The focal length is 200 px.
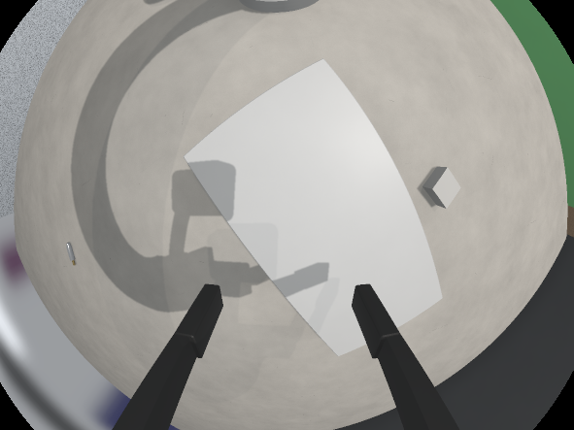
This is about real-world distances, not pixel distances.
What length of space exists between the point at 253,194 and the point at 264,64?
113 mm

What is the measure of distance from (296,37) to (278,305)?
0.252 metres

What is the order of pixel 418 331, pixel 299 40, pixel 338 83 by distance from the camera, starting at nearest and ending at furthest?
1. pixel 338 83
2. pixel 299 40
3. pixel 418 331

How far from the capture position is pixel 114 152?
162 mm

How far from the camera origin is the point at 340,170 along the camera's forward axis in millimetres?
121

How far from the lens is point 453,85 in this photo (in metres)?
0.126

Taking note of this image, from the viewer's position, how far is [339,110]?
112 mm

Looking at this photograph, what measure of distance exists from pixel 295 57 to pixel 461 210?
0.214 meters

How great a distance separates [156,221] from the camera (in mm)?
177

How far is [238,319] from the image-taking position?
0.200 meters

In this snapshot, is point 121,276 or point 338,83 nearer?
point 338,83

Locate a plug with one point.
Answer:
(70, 252)

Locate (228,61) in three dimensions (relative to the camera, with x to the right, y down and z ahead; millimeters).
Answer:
(-50, -134, 138)

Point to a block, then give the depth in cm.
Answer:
[442, 186], 13.7 cm

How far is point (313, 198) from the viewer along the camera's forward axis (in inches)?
4.98

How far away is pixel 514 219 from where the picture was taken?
0.151 metres

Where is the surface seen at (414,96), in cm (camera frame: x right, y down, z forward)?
(11.3, -10.5, 13.5)

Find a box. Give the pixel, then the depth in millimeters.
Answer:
(319, 204), 127 millimeters

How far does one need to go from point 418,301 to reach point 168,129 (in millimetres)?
272
